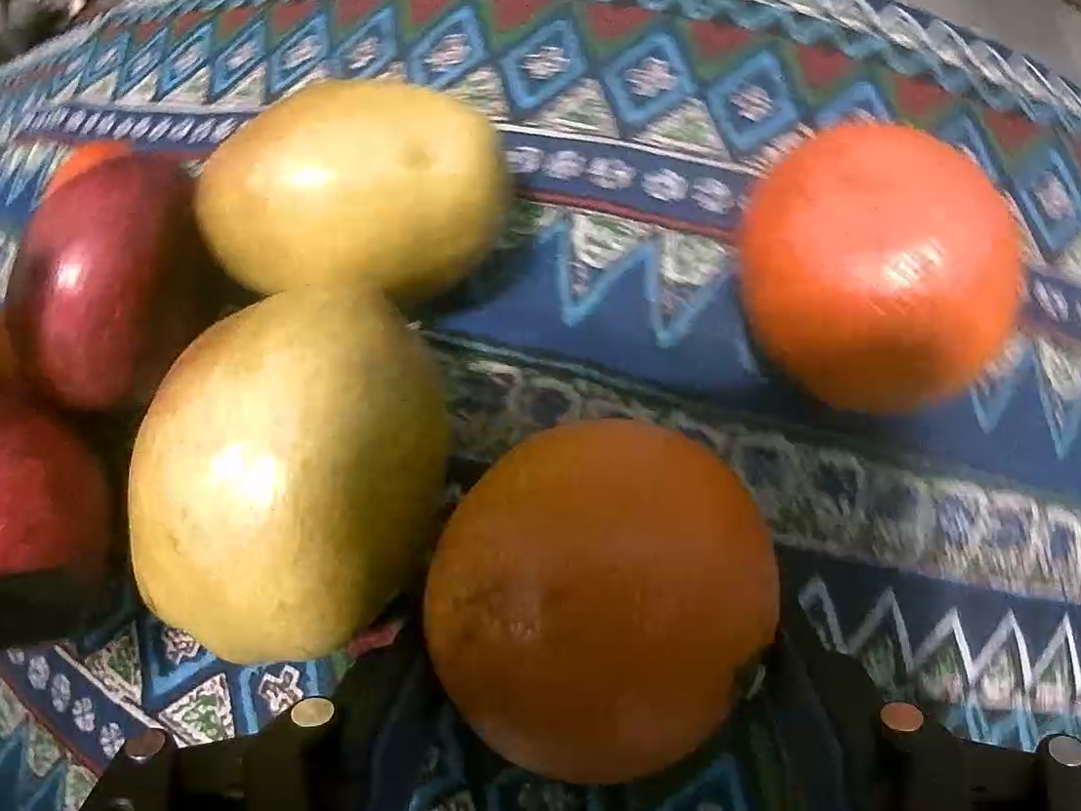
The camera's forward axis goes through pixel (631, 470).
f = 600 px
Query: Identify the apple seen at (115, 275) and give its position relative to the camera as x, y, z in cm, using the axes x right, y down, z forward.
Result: (-11.6, -4.0, 10.2)
